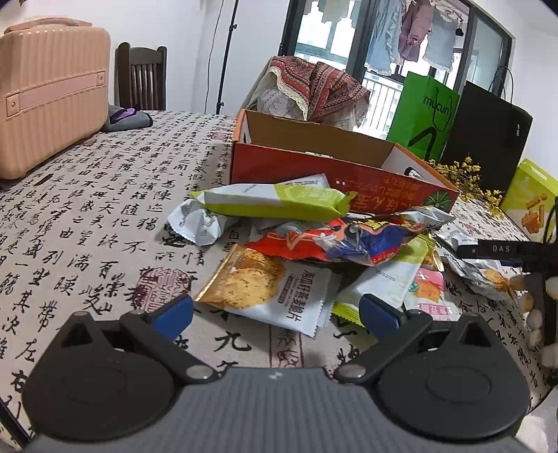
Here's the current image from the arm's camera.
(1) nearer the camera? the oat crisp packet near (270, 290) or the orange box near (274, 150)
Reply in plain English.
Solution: Looking at the oat crisp packet near (270, 290) and the orange box near (274, 150), the camera sits closer to the oat crisp packet.
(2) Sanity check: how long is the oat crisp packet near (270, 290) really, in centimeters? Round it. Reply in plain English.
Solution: The maximum extent of the oat crisp packet near (270, 290) is roughly 9 cm.
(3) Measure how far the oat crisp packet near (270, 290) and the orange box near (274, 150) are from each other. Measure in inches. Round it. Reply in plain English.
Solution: The distance of the oat crisp packet near (270, 290) from the orange box near (274, 150) is about 6 in.
